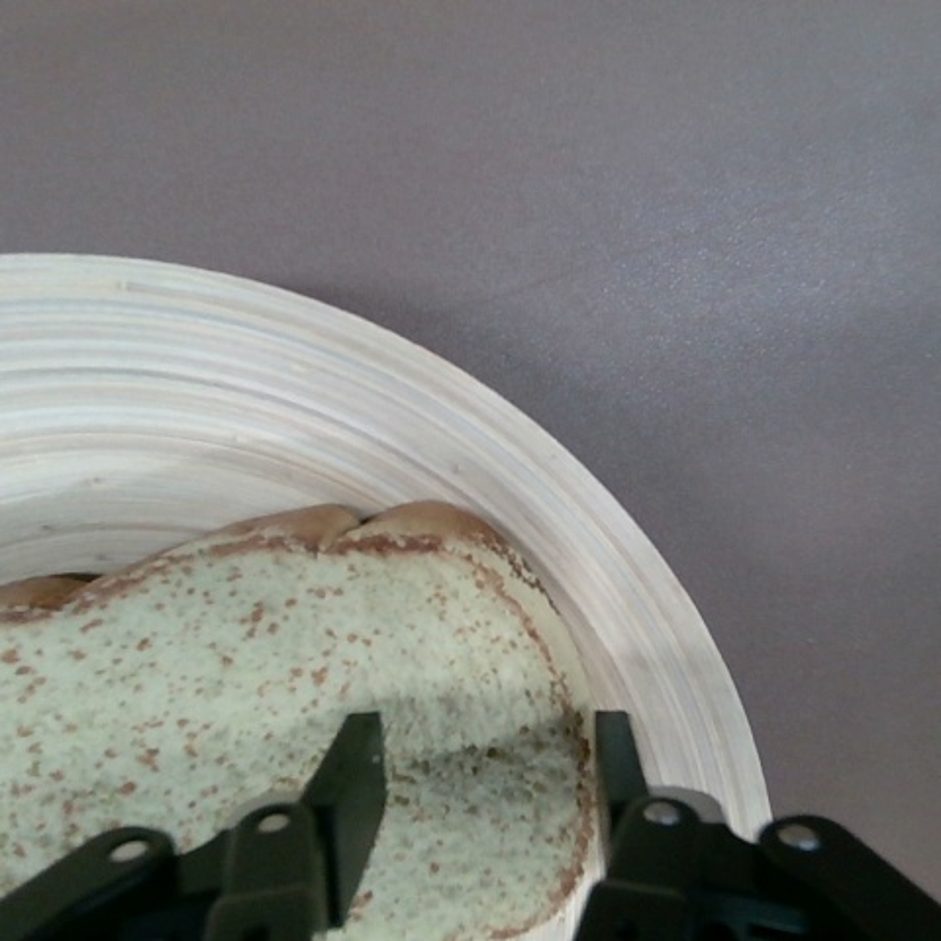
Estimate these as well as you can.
(1) Before grasping the bread at 198,667, does the gripper need to go left?
Solution: yes
